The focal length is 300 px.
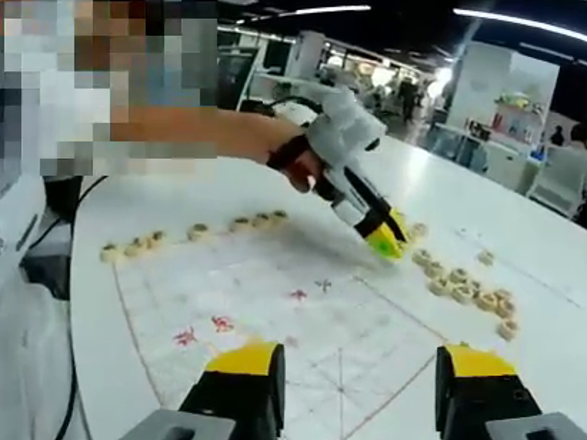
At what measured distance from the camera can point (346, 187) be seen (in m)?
0.338

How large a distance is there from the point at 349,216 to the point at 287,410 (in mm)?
218

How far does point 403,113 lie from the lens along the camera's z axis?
4.585 metres

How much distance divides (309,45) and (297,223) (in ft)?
17.441

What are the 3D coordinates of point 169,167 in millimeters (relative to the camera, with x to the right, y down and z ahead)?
(-253, -99, 564)

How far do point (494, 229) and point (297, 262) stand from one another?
447 mm

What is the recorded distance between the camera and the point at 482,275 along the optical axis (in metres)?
0.373

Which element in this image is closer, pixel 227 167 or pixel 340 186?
pixel 340 186

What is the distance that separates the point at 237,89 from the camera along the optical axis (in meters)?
0.835

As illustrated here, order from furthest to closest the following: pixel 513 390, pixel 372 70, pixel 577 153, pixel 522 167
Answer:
1. pixel 372 70
2. pixel 522 167
3. pixel 577 153
4. pixel 513 390

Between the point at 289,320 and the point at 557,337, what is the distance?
33.5 centimetres

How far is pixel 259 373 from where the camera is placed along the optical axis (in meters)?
0.089

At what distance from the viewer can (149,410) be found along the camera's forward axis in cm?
16.8

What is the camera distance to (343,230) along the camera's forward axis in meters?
0.446

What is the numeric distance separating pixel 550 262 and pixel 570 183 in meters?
2.155

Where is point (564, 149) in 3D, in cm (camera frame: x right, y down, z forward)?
(222.0, -59.1, 170.2)

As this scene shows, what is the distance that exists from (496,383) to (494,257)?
447mm

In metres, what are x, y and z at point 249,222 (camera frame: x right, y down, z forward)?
(-0.060, 0.003, 0.407)

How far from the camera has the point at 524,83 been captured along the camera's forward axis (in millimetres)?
2891

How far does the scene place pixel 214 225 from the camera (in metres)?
0.406

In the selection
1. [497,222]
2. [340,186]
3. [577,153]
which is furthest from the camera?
[577,153]

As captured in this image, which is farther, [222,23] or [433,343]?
[222,23]

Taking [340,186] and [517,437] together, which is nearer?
[517,437]
